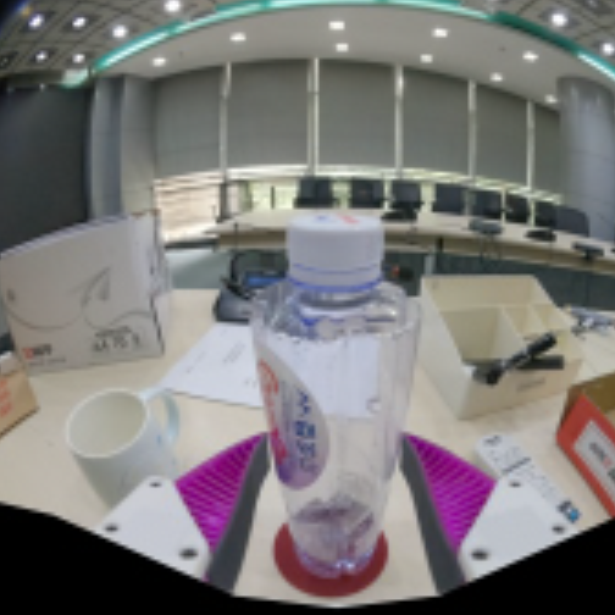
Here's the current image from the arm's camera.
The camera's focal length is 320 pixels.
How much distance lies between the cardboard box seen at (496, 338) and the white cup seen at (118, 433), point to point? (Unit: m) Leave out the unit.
0.48

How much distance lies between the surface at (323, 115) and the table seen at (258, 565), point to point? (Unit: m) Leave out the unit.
5.30

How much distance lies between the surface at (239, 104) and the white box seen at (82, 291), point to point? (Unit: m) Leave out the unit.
5.11

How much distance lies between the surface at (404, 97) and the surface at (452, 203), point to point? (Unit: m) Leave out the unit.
1.97

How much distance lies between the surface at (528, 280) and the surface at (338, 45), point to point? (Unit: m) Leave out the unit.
4.68

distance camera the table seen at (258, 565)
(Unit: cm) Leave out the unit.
18

